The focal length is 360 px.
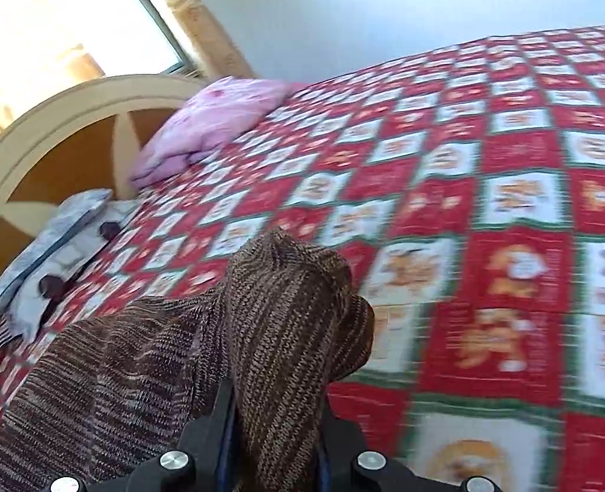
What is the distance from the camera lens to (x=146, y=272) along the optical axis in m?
0.59

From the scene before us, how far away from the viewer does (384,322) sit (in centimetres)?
26.2

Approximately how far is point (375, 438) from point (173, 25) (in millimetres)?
1900

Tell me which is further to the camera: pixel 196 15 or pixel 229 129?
pixel 196 15

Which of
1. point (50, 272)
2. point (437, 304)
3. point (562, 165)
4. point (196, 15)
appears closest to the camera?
point (437, 304)

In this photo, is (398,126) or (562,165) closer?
(562,165)

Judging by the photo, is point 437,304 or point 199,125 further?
point 199,125

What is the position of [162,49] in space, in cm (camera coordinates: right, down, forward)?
(-68.8, -104.6, 158.8)

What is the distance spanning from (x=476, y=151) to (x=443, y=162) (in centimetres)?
4.6

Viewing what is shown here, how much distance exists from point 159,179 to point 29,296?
0.64 m

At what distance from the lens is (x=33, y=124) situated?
97.6 centimetres

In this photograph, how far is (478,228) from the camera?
0.966 ft

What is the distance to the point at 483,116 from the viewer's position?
1.533ft

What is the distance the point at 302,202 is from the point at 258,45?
205.5cm

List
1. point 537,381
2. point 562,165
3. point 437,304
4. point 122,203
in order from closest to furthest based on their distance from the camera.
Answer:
point 537,381 < point 437,304 < point 562,165 < point 122,203

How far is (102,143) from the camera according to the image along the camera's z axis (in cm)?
120.0

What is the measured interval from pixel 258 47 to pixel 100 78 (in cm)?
122.3

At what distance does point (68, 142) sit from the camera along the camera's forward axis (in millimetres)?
1090

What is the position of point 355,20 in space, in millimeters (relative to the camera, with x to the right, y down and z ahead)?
(328, -1297, 1778)

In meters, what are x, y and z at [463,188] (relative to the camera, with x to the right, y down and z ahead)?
(0.170, -0.064, 0.353)

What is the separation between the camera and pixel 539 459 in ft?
0.43

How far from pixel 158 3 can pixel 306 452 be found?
1.99 m

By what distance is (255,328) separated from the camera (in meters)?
0.11
